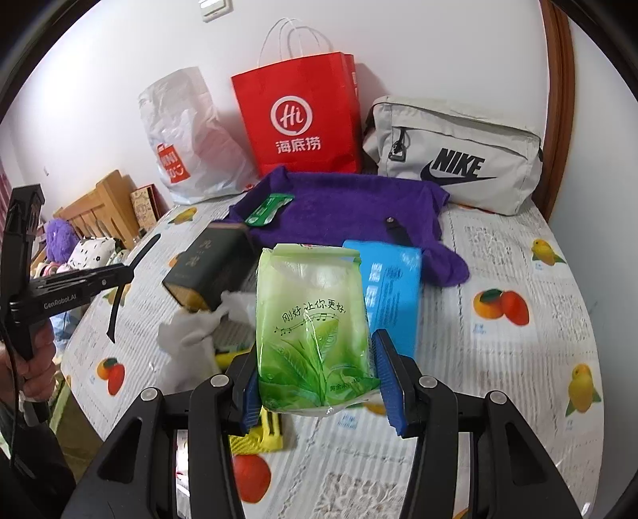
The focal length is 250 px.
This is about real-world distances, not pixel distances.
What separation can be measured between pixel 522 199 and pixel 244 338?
519 mm

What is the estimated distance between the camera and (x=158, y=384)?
22.0cm

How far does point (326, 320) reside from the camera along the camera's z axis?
0.333 feet

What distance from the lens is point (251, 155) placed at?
20.68 inches

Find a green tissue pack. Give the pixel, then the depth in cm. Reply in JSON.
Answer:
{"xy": [314, 327], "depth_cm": 9.9}

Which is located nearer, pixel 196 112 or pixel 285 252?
pixel 285 252

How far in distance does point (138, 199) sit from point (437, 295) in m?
1.067

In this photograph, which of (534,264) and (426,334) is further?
(534,264)

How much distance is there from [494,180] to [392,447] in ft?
1.392

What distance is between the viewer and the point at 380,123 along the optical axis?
0.386 m

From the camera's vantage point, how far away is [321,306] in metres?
0.104

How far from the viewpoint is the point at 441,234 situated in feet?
1.110

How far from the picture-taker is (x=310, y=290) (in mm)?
107

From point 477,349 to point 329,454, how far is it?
0.589 feet

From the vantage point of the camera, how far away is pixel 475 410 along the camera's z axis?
0.203 ft

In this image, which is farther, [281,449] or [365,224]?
[365,224]

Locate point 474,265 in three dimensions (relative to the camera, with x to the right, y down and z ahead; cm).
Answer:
(20.5, -0.8, 29.1)

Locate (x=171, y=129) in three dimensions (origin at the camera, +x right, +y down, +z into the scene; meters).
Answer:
(-0.319, -0.294, 0.375)
